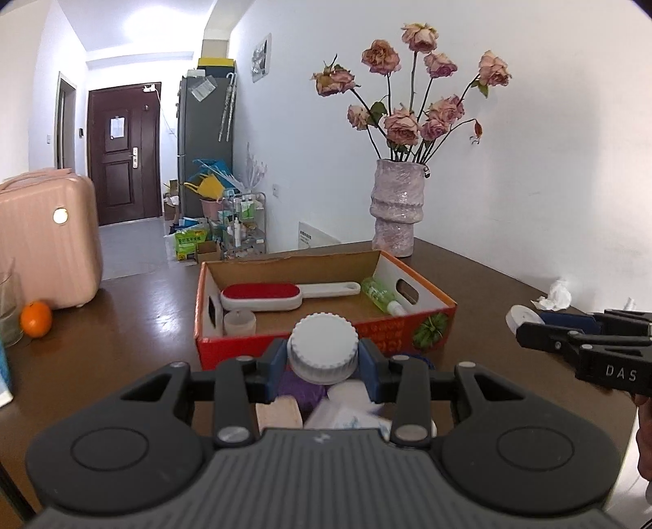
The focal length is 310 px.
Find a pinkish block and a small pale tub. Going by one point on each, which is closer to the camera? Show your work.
Pinkish block: pixel (279, 411), depth ≈ 25.6 cm
Small pale tub: pixel (239, 322), depth ≈ 40.5 cm
Comparison: 25.6 < 40.5
Answer: pinkish block
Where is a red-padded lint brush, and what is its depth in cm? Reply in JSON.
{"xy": [281, 295], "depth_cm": 47.9}
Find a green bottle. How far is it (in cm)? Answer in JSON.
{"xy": [381, 295], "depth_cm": 49.6}
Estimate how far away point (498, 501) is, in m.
0.035
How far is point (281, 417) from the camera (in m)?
0.249
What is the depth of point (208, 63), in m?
2.448
